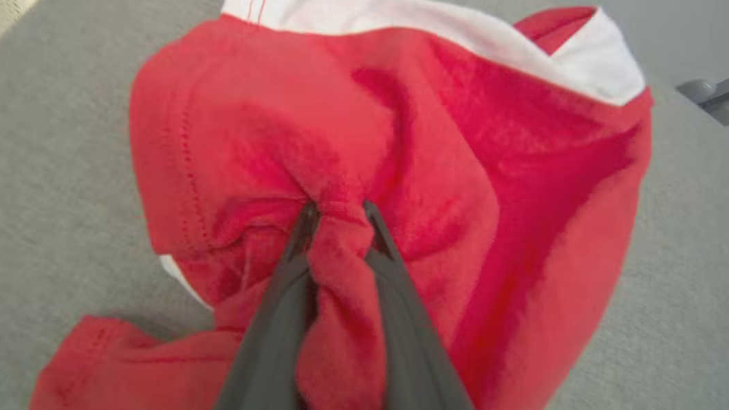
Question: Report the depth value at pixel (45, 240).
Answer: 12.2 centimetres

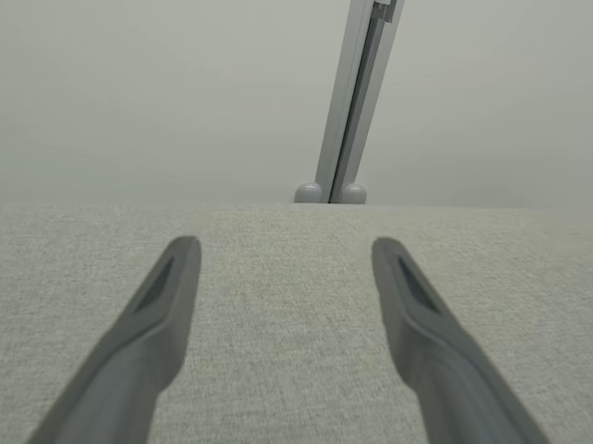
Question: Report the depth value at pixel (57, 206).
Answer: 30.3 centimetres

